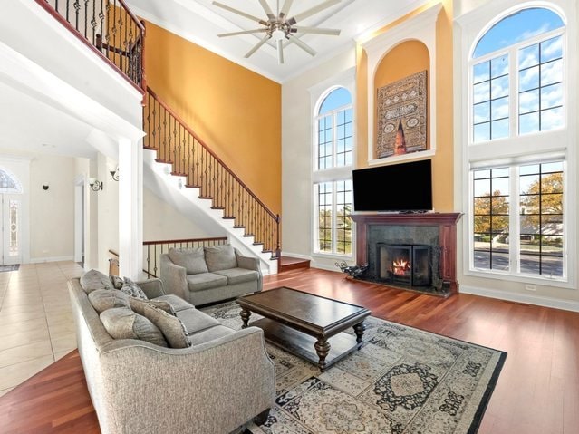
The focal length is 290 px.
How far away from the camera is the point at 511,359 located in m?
2.78

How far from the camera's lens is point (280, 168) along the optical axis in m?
8.68

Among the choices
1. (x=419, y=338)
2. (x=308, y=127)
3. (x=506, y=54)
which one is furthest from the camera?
(x=308, y=127)

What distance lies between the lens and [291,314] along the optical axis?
2.82 metres

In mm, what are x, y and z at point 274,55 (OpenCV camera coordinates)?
(-410, -4260, 7540)

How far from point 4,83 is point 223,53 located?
5.62 meters

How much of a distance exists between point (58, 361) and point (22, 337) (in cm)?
96

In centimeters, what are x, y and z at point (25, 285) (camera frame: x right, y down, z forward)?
(-529, 138, 573)

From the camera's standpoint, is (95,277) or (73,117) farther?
(73,117)

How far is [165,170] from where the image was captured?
4932mm

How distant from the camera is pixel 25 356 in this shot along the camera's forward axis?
287 cm

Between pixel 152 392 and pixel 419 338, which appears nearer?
pixel 152 392

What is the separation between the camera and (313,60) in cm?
762

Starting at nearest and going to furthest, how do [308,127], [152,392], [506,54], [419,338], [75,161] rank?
[152,392]
[419,338]
[506,54]
[308,127]
[75,161]

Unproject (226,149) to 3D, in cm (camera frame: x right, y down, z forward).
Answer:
(-163, -175, 744)

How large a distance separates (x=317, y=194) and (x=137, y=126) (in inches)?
186

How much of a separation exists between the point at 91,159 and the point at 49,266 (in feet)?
11.4

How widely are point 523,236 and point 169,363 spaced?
5464 millimetres

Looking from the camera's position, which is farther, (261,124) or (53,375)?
(261,124)

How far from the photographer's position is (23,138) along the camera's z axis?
4.64m

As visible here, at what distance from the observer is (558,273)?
4.32m

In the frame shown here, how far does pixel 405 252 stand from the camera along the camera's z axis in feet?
18.7

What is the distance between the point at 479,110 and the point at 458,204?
1720 millimetres
